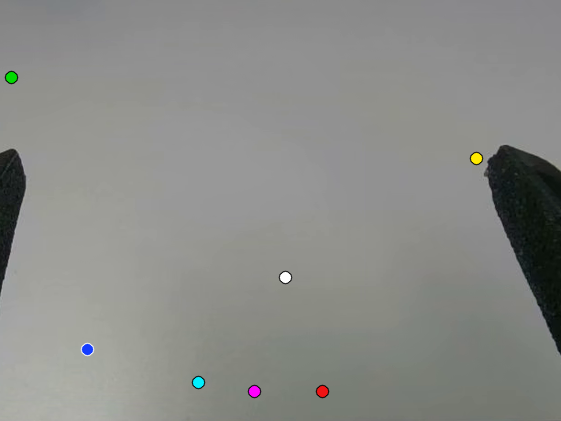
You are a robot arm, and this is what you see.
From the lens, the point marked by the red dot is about 9.0 inches away.
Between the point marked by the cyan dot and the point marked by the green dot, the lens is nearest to the point marked by the cyan dot.
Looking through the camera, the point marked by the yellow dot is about 12.4 inches away.
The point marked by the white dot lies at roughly 10.3 inches from the camera.
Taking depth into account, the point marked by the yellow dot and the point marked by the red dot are 6.0 inches apart.
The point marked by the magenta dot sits 9.0 inches from the camera.
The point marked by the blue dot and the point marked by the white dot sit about 3.5 inches from each other.
